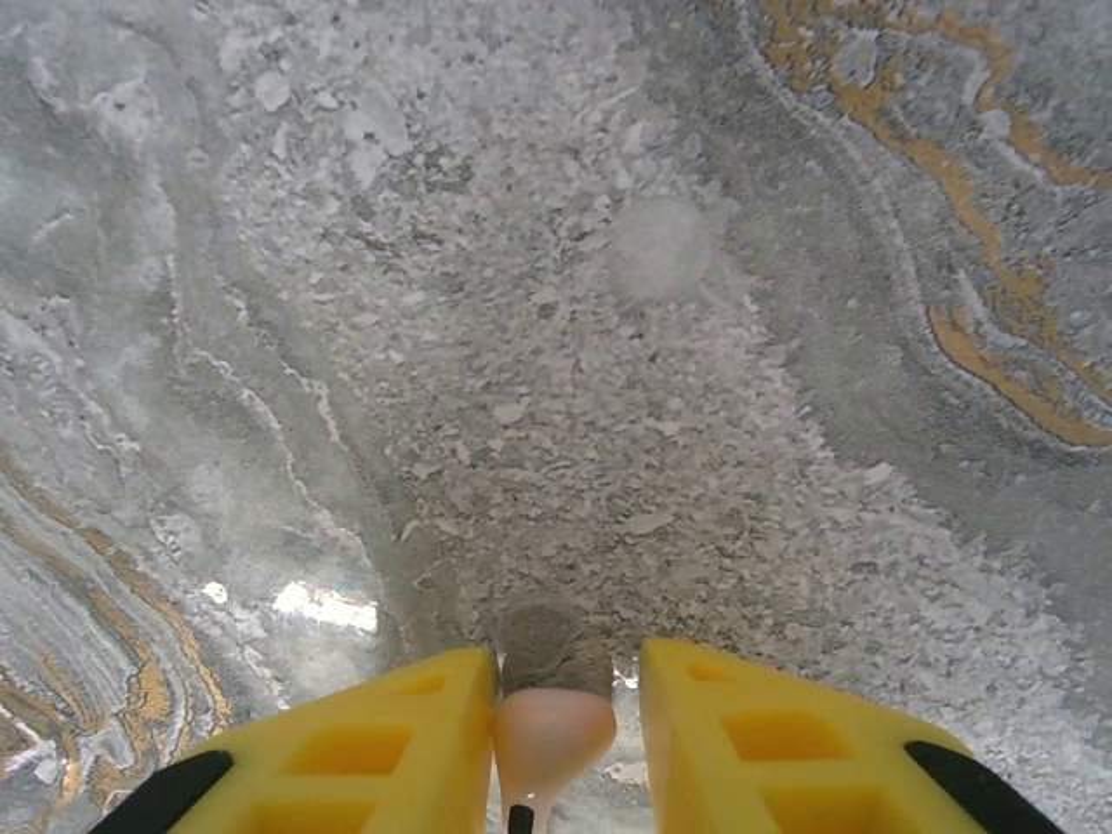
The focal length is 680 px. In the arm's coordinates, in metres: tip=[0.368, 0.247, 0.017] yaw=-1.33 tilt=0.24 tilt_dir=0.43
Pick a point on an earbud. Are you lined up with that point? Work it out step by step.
Earbud: pixel (553, 732)
Spot straight below the gripper: (566, 674)
Gap right in the picture ≈ -0.001 m
Gap up in the picture ≈ -0.004 m
Picture right, in the arm's axes = (cos(yaw), sin(yaw)) = (cos(-1.33), sin(-1.33)) = (0.238, -0.971)
Picture up, in the arm's axes = (-sin(yaw), cos(yaw)) = (0.971, 0.238)
Move = gap right × picture right + gap up × picture up = -0.001 × (0.238, -0.971) + (-0.004) × (0.971, 0.238) = (-0.004, 0.000) m
New position = tip + move = (0.368, 0.247) + (-0.004, 0.000) = (0.364, 0.247) m
Distance to move = √((-0.004)² + 0.000²) = 0.004 m
Lined up (within 0.02 m)? 0.004 < 0.02, so yes
